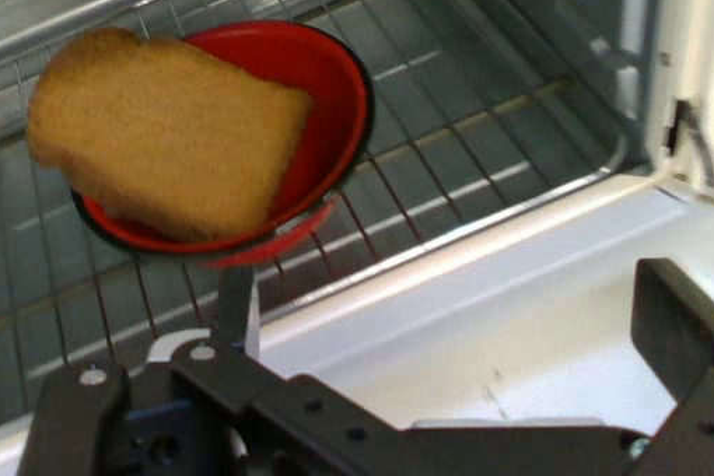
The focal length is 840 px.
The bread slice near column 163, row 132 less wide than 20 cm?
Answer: Yes
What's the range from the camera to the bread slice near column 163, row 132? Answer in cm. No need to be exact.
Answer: The bread slice near column 163, row 132 is at a depth of 42 cm.
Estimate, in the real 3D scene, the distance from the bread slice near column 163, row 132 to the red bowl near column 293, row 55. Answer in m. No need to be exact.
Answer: Going straight from the bread slice near column 163, row 132 to the red bowl near column 293, row 55 covers 0.08 m.
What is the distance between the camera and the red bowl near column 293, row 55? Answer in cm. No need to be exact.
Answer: The range from the camera to the red bowl near column 293, row 55 is 45 cm.
